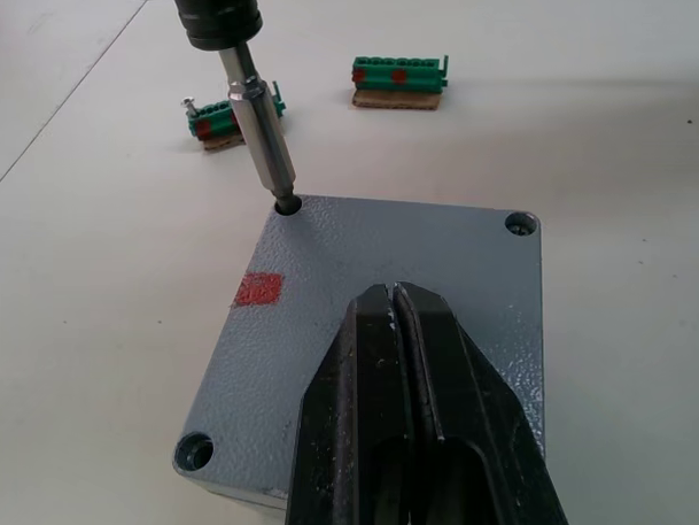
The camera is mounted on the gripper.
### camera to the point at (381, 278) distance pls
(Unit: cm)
10.9 centimetres

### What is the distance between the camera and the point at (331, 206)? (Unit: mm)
125 millimetres

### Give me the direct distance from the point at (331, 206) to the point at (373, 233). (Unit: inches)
0.6 inches

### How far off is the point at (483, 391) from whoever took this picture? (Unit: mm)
64 millimetres

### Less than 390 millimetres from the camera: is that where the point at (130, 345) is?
yep

